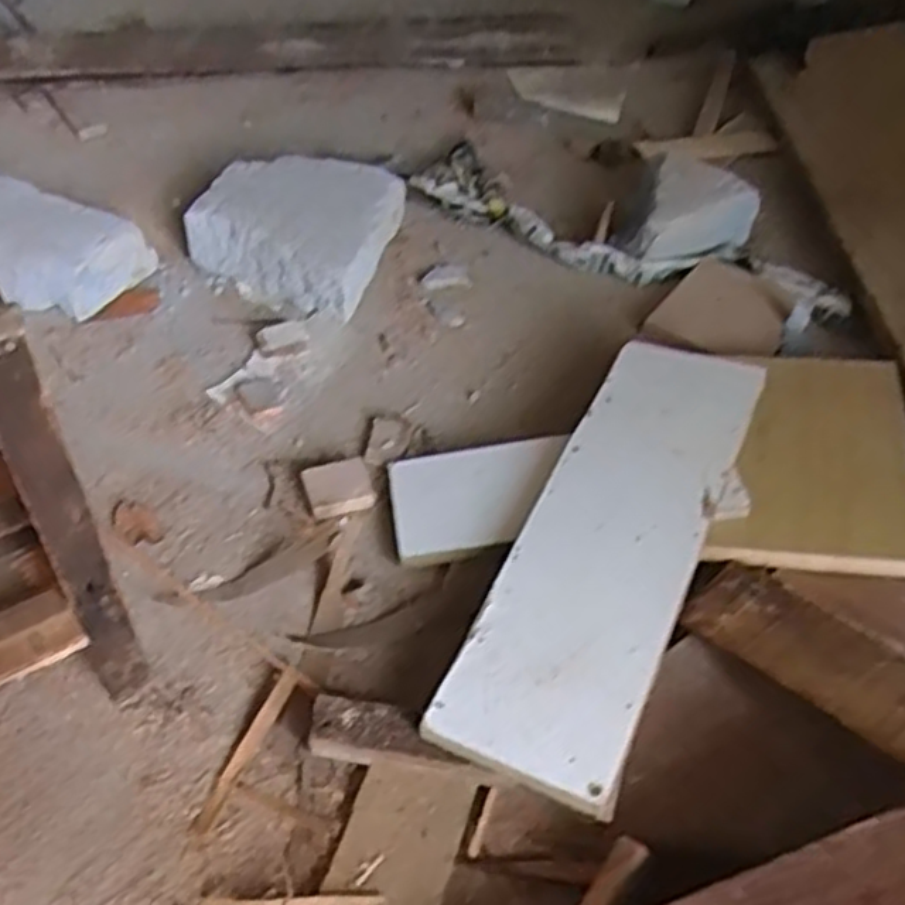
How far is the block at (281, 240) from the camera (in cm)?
97.0
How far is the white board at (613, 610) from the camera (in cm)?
66.2
